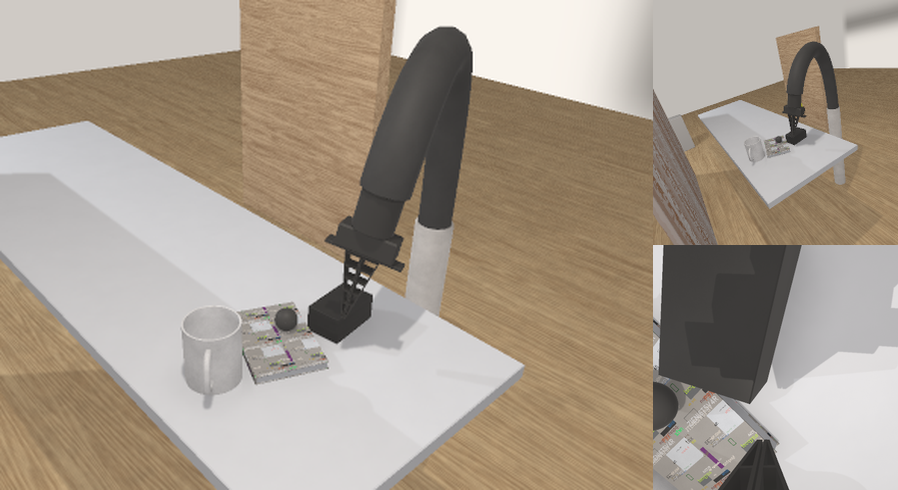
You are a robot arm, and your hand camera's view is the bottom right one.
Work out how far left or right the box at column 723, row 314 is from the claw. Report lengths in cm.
Estimate: 2.2 centimeters left.
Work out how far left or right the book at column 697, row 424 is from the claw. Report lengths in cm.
Estimate: 6.7 centimeters left.
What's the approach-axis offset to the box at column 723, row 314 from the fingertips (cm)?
Something like 2.0 centimeters.
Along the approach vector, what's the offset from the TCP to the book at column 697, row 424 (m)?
About 0.076 meters along the axis.
